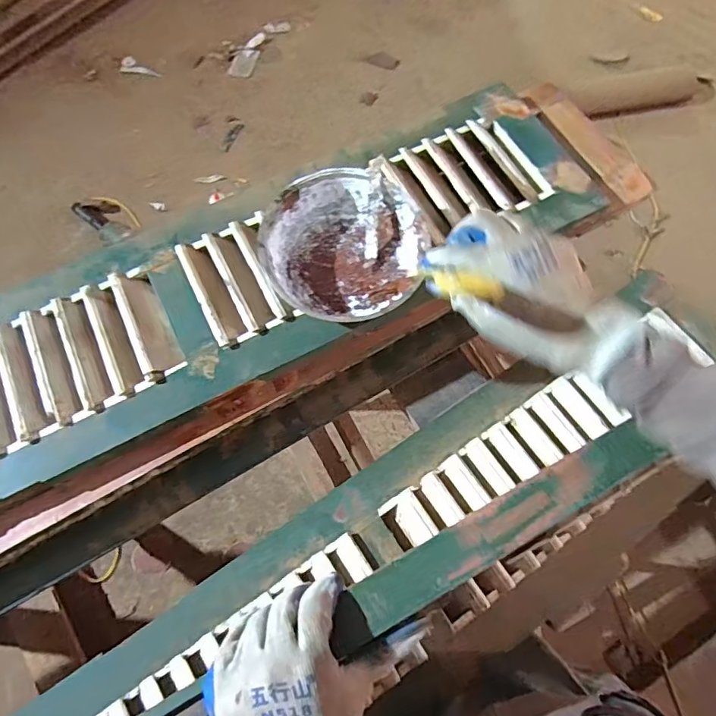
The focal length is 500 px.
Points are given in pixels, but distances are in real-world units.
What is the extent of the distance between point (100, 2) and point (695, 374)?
2609 mm

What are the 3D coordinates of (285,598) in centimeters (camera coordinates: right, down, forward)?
(-5.2, 17.2, 35.8)

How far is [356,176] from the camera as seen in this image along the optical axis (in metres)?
0.653

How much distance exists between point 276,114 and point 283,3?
0.656 metres

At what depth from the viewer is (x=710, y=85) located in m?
1.849

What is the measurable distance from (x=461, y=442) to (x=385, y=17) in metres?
2.059

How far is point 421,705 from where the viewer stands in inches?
23.11

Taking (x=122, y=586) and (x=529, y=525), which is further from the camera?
(x=122, y=586)

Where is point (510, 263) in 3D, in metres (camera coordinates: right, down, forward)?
(0.108, -0.067, 0.355)

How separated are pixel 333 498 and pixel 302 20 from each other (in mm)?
2119

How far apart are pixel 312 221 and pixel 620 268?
1345mm

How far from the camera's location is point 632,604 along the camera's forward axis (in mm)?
1247

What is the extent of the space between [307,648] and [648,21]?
2.491 meters

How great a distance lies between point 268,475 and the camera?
137.9 cm

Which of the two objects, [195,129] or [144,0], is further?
[144,0]

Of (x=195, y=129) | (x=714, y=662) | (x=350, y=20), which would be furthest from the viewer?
(x=350, y=20)

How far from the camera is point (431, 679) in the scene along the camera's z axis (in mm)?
598

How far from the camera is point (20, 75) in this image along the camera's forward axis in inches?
76.54

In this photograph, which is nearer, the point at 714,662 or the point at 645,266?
the point at 714,662

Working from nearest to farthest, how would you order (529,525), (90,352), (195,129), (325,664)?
(325,664) → (529,525) → (90,352) → (195,129)

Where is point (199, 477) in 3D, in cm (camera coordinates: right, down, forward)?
(-21.5, 16.2, 67.7)

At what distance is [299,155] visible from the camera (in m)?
1.768

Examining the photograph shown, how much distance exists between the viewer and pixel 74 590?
1.206 meters
